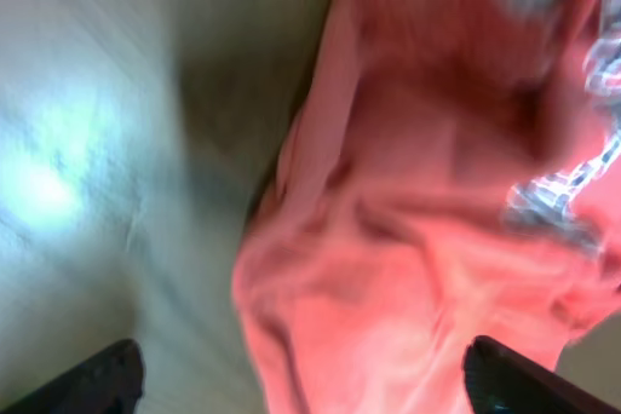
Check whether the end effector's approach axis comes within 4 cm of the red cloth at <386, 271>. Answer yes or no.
No.
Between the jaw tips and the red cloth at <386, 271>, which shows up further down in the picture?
The jaw tips.
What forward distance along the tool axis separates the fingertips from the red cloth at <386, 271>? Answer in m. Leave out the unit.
0.088
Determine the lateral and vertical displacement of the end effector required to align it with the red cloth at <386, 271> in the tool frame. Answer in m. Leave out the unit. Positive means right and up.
(0.040, -0.034)
